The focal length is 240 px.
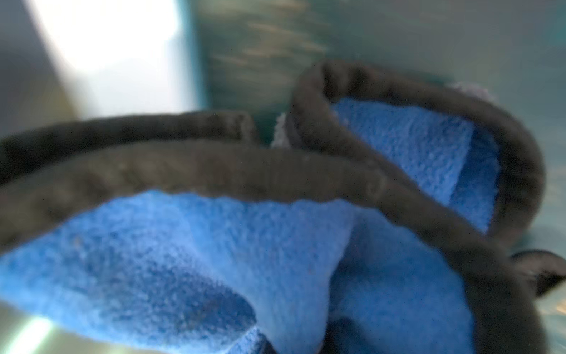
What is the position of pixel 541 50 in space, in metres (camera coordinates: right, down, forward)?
(0.074, -0.033, 0.066)

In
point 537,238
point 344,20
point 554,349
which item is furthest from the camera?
point 554,349

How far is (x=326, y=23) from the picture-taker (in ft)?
0.21

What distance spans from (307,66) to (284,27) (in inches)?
0.42

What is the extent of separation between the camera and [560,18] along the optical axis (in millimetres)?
62

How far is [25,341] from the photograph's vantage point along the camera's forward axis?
0.379ft

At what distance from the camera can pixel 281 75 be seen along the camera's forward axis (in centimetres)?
6.8

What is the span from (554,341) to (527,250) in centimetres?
8.6

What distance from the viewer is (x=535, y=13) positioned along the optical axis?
0.06 m

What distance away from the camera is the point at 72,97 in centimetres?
7.0

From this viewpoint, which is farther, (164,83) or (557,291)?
(557,291)

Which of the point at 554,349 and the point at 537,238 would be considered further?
the point at 554,349

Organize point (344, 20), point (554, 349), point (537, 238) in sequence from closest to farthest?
1. point (344, 20)
2. point (537, 238)
3. point (554, 349)

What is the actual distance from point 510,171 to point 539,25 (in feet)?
0.12

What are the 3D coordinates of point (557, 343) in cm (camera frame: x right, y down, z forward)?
(15.5, 8.7, 12.7)

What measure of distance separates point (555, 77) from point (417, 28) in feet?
0.15

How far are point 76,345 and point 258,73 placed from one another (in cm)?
14.5

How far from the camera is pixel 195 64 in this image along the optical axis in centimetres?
6.7

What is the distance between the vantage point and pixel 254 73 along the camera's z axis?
2.68 inches

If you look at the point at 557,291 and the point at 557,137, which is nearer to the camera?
the point at 557,137

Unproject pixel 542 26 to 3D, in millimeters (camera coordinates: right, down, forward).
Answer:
(71, -38, 63)

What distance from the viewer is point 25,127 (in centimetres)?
7.3
